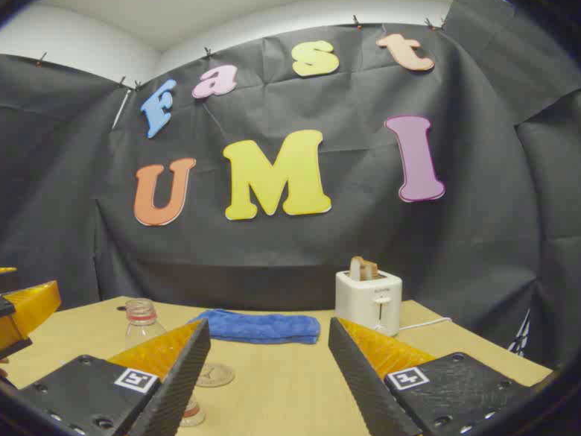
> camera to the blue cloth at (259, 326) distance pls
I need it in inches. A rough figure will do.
approximately 22 inches
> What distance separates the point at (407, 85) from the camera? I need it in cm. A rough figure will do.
approximately 72 centimeters
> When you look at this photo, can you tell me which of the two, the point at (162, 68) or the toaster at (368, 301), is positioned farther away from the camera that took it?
the point at (162, 68)
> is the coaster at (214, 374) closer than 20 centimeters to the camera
no
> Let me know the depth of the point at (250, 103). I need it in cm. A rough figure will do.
approximately 91 centimeters
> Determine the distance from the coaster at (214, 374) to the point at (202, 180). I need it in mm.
approximately 782 millimeters
